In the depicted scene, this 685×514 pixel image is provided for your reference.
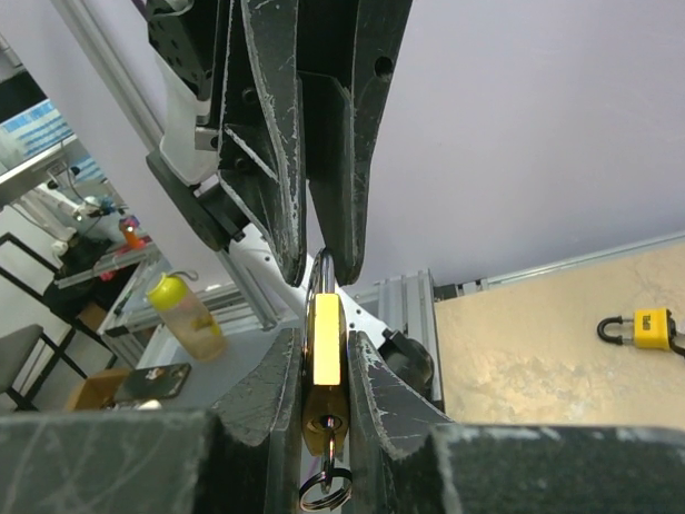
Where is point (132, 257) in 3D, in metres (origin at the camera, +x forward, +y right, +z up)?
(1.462, -0.641, -0.002)

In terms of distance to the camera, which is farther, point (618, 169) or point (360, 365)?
point (618, 169)

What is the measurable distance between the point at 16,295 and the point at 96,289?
3.606ft

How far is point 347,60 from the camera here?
0.576 ft

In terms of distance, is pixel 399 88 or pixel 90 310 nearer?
pixel 399 88

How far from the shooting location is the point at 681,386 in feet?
1.70

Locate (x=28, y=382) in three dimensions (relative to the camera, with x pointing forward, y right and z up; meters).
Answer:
(2.463, -1.638, -0.652)

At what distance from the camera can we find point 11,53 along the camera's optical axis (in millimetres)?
929

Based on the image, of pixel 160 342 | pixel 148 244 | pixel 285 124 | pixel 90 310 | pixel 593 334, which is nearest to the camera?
pixel 285 124

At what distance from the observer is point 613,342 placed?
0.59 m

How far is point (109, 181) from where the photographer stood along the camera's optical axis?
39.44 inches

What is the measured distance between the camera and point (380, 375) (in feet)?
0.34

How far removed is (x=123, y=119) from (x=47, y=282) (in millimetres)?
1604

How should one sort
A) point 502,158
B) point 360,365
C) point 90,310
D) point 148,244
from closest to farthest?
point 360,365, point 502,158, point 148,244, point 90,310

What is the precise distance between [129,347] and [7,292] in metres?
1.77

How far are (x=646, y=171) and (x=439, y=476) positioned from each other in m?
0.79

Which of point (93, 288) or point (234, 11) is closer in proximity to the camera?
point (234, 11)

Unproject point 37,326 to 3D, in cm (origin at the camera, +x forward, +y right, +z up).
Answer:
(220.5, -142.2, -32.4)

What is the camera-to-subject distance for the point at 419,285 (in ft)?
2.65

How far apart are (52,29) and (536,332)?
2.938ft

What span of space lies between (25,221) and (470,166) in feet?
7.21

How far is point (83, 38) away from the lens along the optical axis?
610mm

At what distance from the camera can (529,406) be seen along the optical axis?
57.0 centimetres
